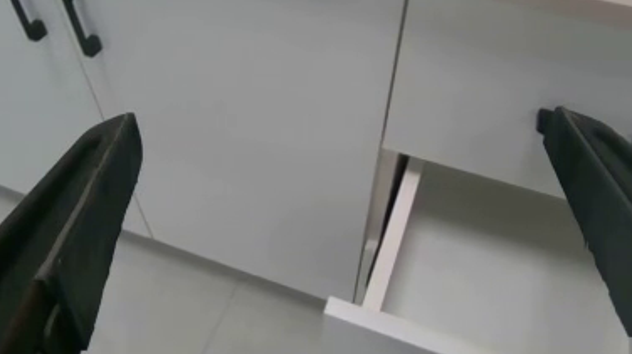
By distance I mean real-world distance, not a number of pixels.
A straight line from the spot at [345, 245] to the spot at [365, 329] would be 29cm long.
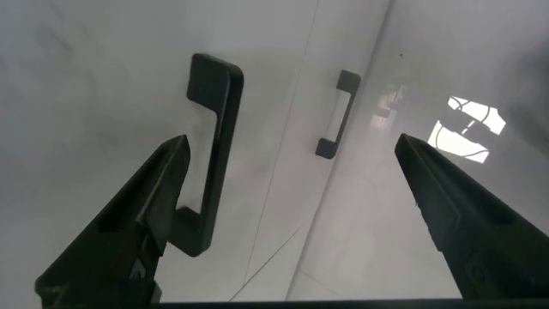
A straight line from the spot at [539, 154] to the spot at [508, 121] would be 6cm long.
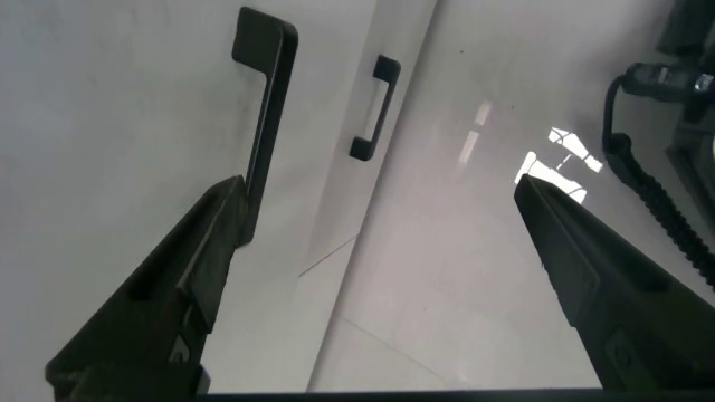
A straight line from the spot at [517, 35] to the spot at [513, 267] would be 30cm long.
